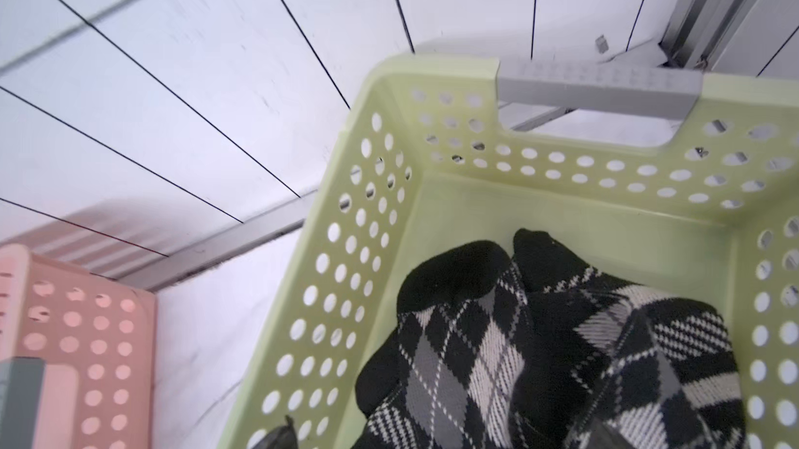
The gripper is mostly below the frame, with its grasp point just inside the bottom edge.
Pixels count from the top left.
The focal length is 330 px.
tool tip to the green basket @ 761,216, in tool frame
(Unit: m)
0.153 m to the right, 0.034 m up and 0.087 m forward, relative to the hand.
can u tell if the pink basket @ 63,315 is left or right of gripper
From what I can see, left.
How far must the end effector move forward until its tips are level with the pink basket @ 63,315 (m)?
0.094 m forward.
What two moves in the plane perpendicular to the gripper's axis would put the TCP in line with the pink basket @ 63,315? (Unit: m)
The in-plane displacement from the gripper axis to the pink basket @ 63,315 amounts to 0.225 m to the left and 0.027 m down.
